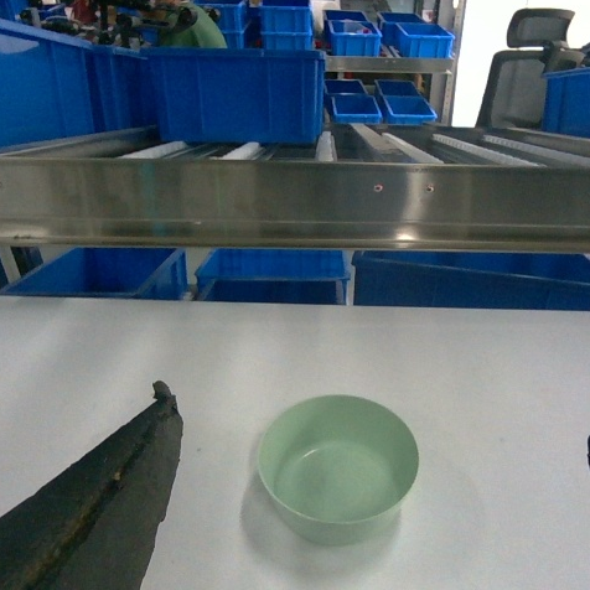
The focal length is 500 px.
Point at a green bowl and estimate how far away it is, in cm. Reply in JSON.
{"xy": [337, 456], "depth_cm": 41.6}
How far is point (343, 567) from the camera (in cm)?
33.5
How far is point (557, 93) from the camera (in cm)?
132.8
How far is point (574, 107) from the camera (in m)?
1.24
